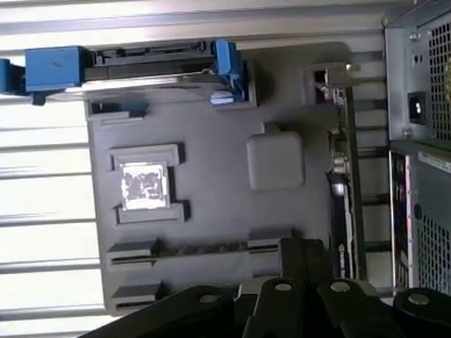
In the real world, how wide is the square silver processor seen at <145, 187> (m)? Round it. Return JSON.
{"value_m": 0.04}
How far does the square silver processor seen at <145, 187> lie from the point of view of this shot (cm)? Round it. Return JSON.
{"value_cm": 36}
